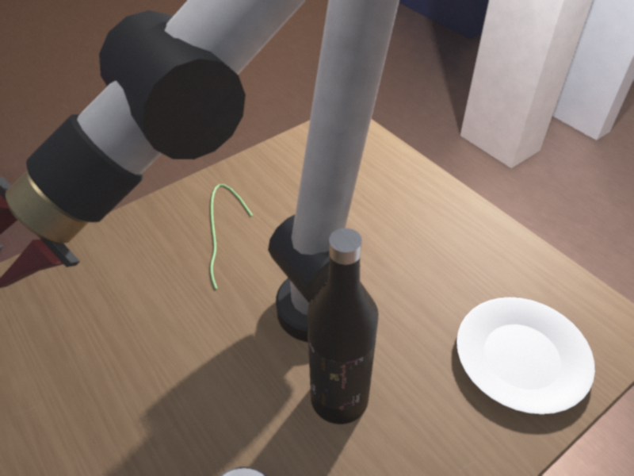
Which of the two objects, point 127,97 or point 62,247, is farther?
point 62,247

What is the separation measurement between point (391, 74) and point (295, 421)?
84.44 inches

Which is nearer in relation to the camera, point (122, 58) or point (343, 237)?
point (122, 58)

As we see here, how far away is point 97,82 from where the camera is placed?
8.434 feet

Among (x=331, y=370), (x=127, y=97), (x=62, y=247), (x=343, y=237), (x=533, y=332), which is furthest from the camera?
(x=533, y=332)

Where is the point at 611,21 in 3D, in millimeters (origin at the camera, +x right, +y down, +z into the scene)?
(1026, -755, 1975)

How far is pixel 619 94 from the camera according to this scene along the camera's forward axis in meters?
2.097

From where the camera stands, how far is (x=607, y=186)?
205.7cm

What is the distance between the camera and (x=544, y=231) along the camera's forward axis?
75.24 inches

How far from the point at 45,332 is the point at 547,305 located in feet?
2.387

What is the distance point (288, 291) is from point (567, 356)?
39.0cm

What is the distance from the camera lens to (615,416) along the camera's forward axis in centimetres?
146.4

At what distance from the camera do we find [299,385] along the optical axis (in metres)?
0.750

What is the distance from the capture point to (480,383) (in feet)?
2.403

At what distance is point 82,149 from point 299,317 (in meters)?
0.426

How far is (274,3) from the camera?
431 mm

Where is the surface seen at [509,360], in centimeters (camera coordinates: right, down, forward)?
(26.0, 16.6, 76.7)

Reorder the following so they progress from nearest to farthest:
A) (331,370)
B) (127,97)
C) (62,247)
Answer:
(127,97) → (62,247) → (331,370)

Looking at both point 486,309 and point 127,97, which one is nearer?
point 127,97

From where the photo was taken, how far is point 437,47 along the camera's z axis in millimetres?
2749

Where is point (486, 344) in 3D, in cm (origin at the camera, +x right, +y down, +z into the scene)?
(23.5, 14.7, 78.5)

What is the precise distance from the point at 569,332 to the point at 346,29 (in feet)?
1.732

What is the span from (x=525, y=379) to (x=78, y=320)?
24.83 inches
